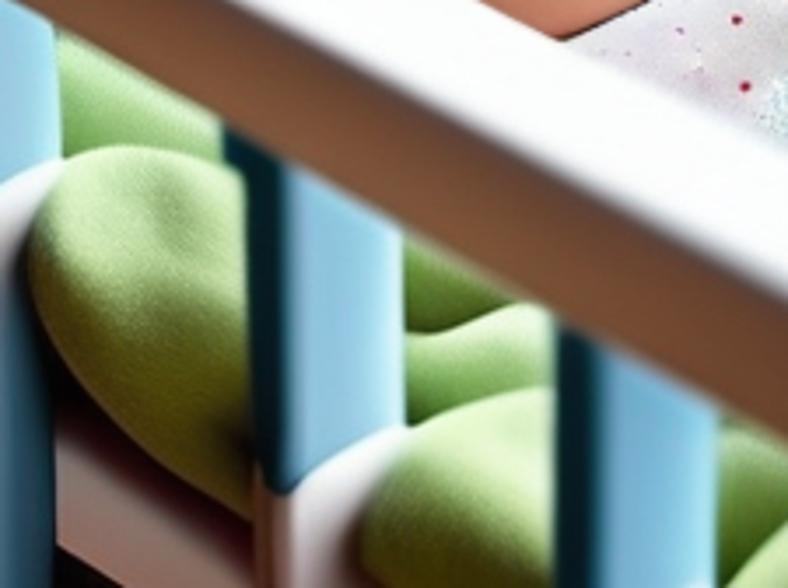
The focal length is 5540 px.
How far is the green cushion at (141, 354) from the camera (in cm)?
85.4
